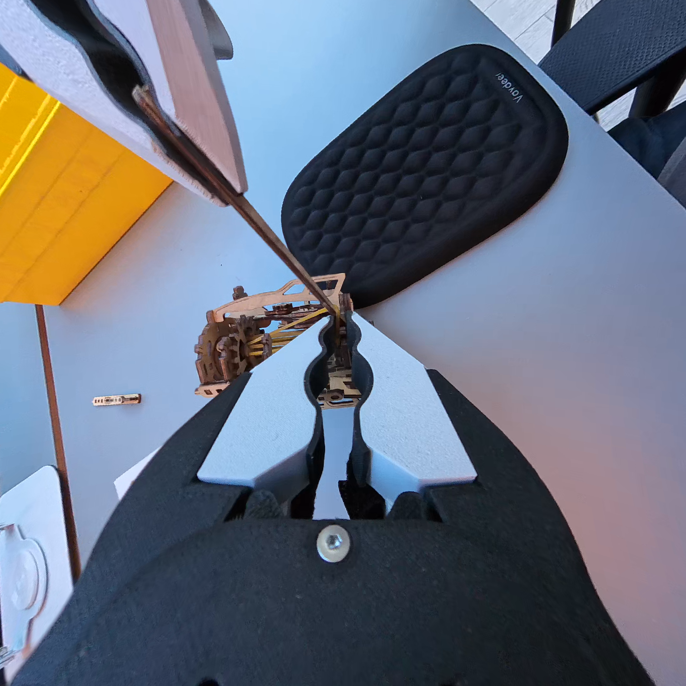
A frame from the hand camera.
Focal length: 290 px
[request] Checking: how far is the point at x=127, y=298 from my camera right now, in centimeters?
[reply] 33.2 centimeters
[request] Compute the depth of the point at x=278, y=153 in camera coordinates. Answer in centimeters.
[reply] 26.0 centimeters
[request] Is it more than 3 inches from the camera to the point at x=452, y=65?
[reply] Yes
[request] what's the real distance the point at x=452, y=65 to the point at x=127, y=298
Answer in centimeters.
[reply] 37.3 centimeters
